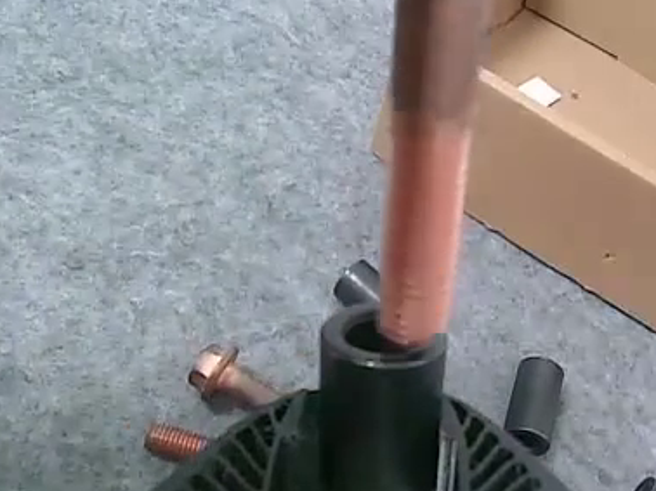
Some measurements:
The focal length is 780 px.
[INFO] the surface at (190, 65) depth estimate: 37.4 centimeters
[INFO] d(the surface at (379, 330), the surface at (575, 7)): 38.8 centimeters
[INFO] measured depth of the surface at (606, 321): 33.0 centimeters
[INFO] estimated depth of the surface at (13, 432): 25.3 centimeters
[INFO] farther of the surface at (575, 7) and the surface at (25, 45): the surface at (575, 7)
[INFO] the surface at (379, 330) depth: 12.6 centimeters
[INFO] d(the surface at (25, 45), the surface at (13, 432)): 18.2 centimeters
